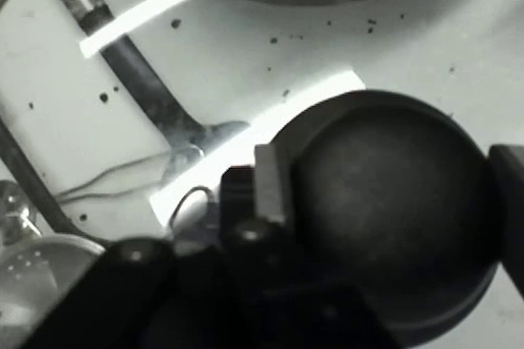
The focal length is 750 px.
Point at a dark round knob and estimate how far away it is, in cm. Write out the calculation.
Position in the image: (394, 189)
Opposite edges: (304, 113), (484, 292)
Size in pixels = √((484 − 304)² + (292 − 113)²) = 254 px
Actual size ≈ 5.6 cm
Distance from the camera = focal length × actual size ÷ size in pixels = 750 × 5.6 ÷ 254 = 16.5 cm
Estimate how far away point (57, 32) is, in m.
0.454
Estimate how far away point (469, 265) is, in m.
0.158
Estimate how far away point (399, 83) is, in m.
0.415
